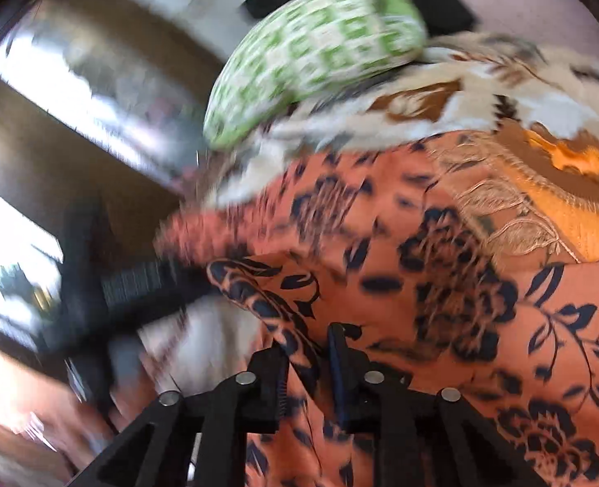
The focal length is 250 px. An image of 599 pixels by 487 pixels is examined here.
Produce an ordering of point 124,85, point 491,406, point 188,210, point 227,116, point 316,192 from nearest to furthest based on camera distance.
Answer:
point 491,406
point 316,192
point 227,116
point 188,210
point 124,85

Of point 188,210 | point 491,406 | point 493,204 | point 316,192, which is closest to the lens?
point 491,406

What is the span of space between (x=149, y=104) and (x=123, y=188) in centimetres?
34.7

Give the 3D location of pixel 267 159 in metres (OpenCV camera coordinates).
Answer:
(-0.057, -0.151, 0.434)

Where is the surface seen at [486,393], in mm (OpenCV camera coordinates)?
(107, 83, 94)

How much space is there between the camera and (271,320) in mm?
103

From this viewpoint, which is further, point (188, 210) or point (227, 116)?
point (188, 210)

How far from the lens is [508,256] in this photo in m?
0.126

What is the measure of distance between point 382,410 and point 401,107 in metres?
0.318

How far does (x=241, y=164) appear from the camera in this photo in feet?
1.682

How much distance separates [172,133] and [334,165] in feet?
2.900

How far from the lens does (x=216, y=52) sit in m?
0.838

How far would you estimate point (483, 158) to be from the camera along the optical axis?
6.27 inches

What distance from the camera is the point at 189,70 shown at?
80.7cm

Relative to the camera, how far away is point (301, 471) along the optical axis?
0.125m

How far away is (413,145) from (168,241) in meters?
0.541

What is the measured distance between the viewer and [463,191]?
0.547 ft

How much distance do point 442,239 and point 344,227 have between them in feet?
0.286

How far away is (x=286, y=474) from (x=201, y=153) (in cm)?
106.9

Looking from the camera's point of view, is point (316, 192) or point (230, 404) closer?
point (230, 404)

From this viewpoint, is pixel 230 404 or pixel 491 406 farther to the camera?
pixel 491 406

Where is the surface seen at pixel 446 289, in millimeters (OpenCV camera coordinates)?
(99, 29, 147)

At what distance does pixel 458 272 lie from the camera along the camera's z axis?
0.482 feet
